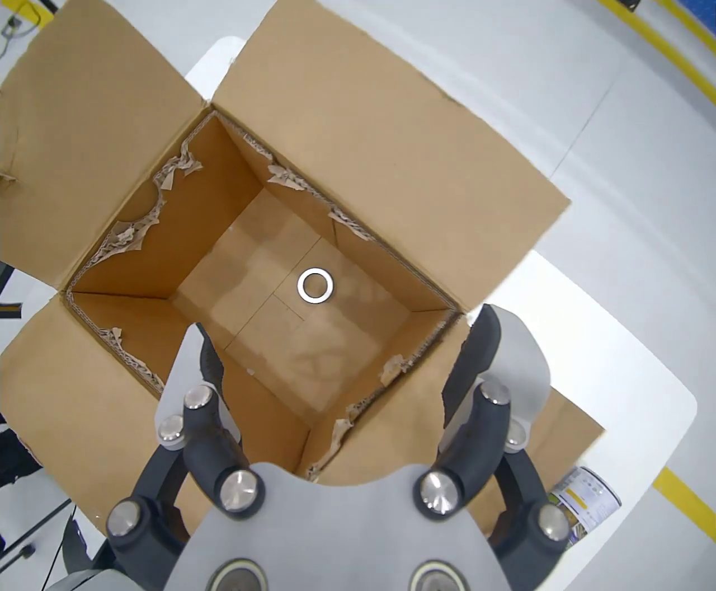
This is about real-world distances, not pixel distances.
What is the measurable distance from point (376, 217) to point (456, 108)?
0.109 m

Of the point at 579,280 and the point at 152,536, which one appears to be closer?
the point at 152,536

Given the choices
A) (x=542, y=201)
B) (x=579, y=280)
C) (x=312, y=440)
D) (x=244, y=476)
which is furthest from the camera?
(x=579, y=280)

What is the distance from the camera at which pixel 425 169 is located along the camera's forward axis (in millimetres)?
219

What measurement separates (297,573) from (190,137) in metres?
0.313

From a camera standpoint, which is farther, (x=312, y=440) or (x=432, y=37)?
(x=432, y=37)

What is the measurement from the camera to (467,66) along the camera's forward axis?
1015 mm

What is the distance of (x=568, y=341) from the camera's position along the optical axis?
0.380 meters

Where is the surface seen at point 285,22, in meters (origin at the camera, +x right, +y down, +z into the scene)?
(-0.056, -0.242, 0.217)

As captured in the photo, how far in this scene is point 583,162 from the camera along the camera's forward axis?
3.263ft

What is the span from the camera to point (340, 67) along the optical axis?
21.6 cm

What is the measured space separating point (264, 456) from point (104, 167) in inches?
11.90

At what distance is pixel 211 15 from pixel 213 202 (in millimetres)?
1364

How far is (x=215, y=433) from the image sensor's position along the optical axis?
71 millimetres

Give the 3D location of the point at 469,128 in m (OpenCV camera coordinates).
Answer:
(0.097, -0.136, 0.209)

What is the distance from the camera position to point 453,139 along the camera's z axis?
0.694 ft

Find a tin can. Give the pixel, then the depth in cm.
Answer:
(588,498), 32.7 cm

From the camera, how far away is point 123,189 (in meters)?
0.234
